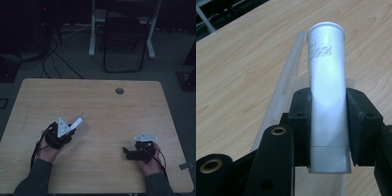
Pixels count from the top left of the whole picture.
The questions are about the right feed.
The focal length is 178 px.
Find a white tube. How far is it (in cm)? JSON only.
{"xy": [326, 94], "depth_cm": 9.9}
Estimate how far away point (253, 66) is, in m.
0.283
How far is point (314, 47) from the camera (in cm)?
11.9
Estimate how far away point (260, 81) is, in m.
0.259
